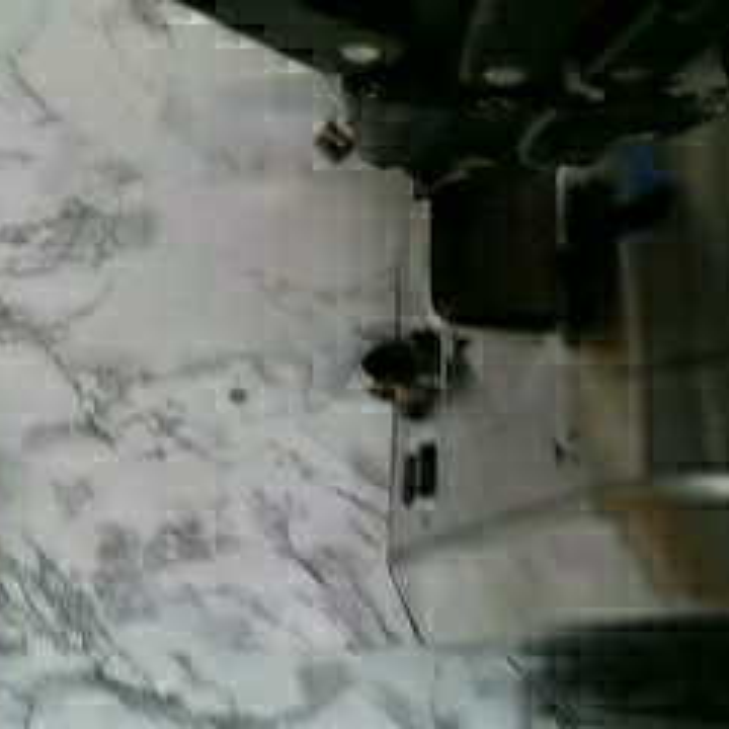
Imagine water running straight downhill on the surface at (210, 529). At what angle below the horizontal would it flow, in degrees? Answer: 0 degrees
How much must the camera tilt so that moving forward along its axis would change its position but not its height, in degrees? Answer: 68 degrees
